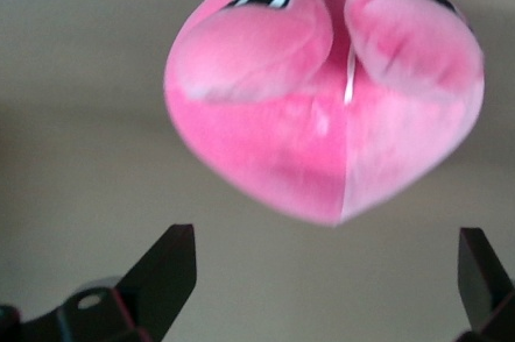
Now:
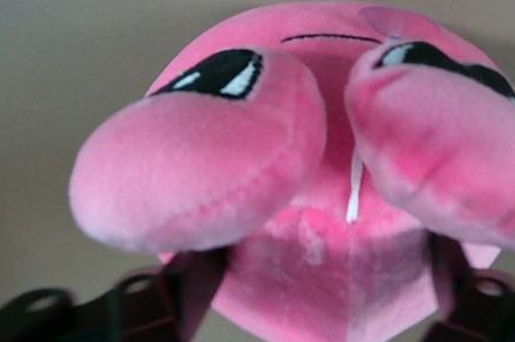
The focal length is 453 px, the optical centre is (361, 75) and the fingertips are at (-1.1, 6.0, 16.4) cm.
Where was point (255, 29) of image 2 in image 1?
out of view
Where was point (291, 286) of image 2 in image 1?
[305, 154]
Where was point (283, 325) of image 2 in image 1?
[299, 186]
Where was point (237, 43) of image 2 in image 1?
out of view
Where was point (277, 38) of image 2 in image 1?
out of view
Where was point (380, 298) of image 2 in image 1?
[368, 161]
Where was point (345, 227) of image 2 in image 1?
[343, 107]
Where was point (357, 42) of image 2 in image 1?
out of view
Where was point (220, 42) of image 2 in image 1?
out of view
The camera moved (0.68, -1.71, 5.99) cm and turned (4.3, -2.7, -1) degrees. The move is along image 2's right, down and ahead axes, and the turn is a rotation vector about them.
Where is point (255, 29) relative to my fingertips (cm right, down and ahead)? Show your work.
Match in image 1: out of view, so can't triangulate
Depth ≈ 16.4 cm
Right of the camera = (x − centre x) × depth ÷ focal length = (255 − 361) × 16.4 ÷ 453 = -3.8 cm
Down from the camera = (y − centre y) × depth ÷ focal length = (29 − 75) × 16.4 ÷ 453 = -1.7 cm
Offset = (right, down, depth) − fingertips = (-3.8, -1.7, 16.4) − (-1.1, 6.0, 16.4) = (-2.7, -7.7, 0.0) cm
Between the fingers? no
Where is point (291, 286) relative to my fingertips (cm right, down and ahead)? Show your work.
Match in image 1: (305, 154)
Lens distortion: small
With the camera's turn undone = (305, 154) rotated by (-4.3, 2.7, 1) degrees = (324, 188)
Parallax in y = 188 − 286 = -98 px
Pixels from centre = 188 − 75 = 113 px
Depth = (focal length × move down − pixels from centre × move ahead) ÷ parallax = (453 × (-1.71) − 113 × 5.99) ÷ (-98) = (-774.63 − 676.87) ÷ (-98) = -1451.5 ÷ (-98) = 14.8 cm
Right of the camera = (x − centre x) × depth ÷ focal length = (291 − 361) × 14.8 ÷ 453 = -2.3 cm
Down from the camera = (y − centre y) × depth ÷ focal length = (286 − 75) × 14.8 ÷ 453 = 6.9 cm
Offset = (right, down, depth) − fingertips = (-2.3, 6.9, 14.8) − (-1.1, 6.0, 16.4) = (-1.2, 0.9, -1.6) cm
Between the fingers? yes
